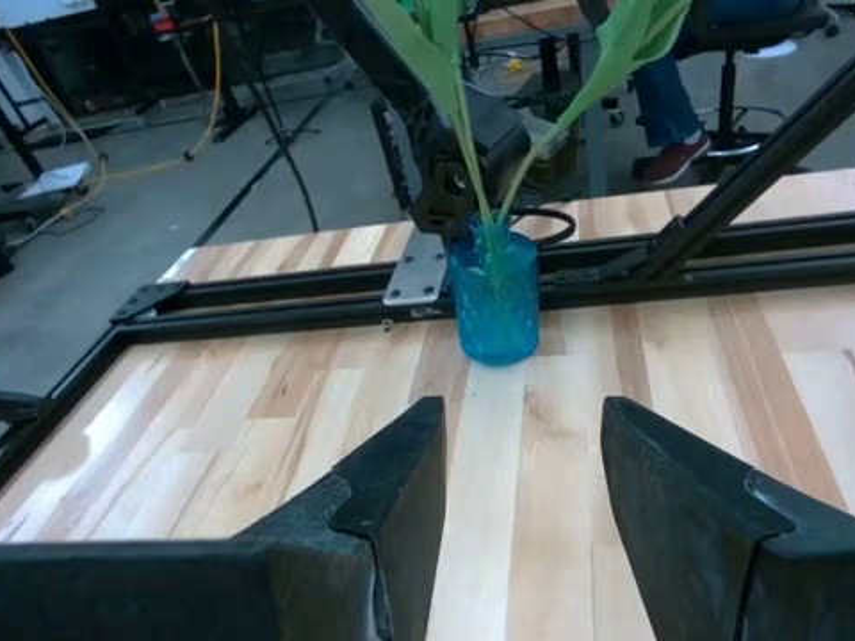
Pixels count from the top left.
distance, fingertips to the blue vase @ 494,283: 0.301 m
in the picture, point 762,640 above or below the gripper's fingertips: below
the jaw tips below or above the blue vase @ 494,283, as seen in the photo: below
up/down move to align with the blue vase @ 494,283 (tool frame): down 0.055 m
